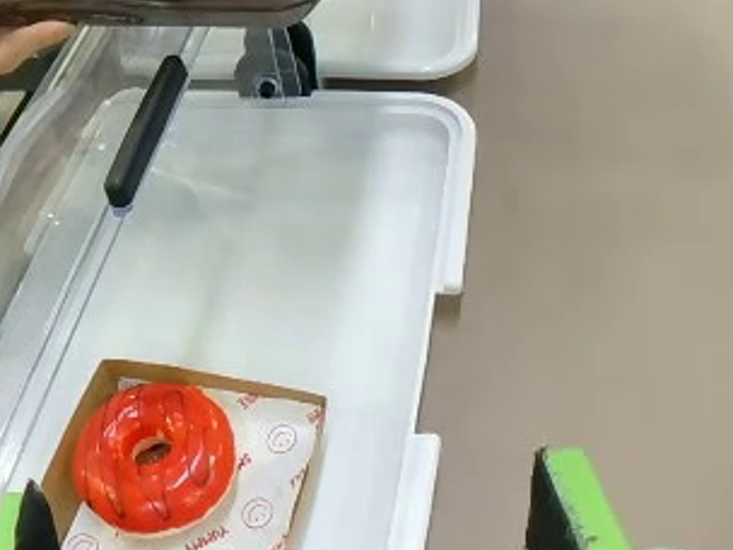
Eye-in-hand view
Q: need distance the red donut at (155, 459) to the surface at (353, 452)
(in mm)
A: 112 mm
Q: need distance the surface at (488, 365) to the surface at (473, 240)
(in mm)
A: 99 mm
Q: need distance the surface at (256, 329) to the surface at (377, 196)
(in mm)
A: 133 mm
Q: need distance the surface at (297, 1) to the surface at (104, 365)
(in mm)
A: 240 mm
